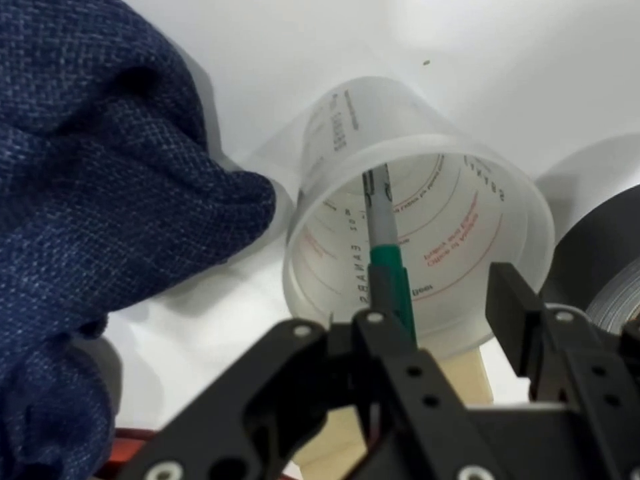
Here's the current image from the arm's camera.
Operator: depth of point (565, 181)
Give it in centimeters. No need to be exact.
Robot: 27 centimeters
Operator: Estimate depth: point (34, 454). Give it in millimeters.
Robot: 277 millimeters
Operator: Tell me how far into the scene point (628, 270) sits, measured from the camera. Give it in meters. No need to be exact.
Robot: 0.25 meters
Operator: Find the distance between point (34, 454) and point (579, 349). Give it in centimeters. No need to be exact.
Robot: 29 centimeters
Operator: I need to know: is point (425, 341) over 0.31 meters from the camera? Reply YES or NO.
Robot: NO
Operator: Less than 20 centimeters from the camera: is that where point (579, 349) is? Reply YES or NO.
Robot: YES
